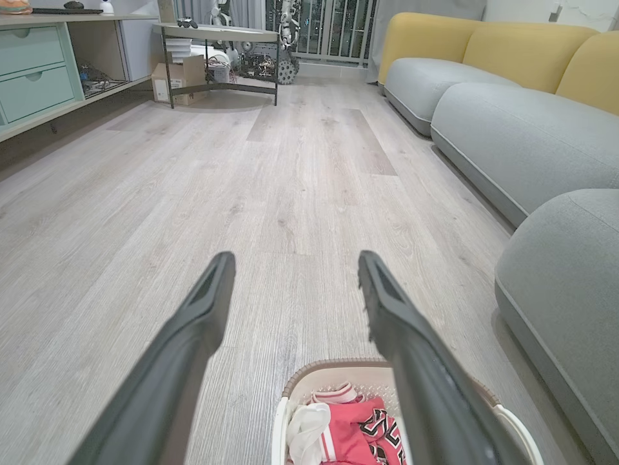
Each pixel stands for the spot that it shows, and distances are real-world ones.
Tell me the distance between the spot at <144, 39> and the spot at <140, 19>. ~10.9 cm
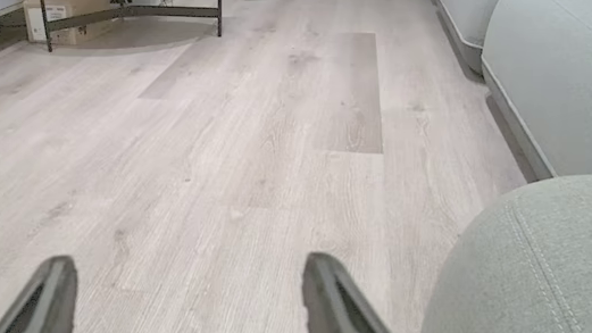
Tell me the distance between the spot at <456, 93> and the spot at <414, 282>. ~96.5 cm
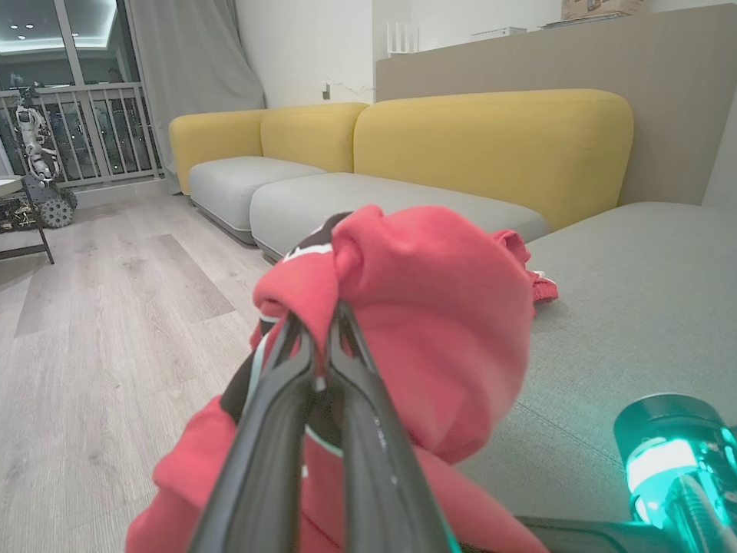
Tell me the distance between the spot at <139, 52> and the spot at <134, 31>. ~16.5 cm
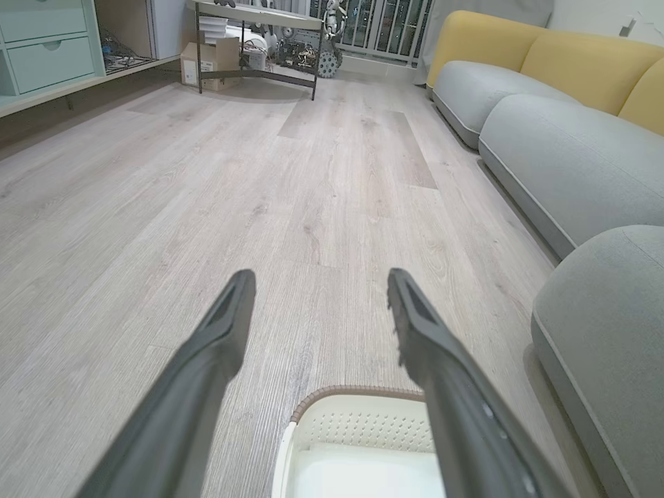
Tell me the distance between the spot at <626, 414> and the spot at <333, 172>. ~113.1 cm
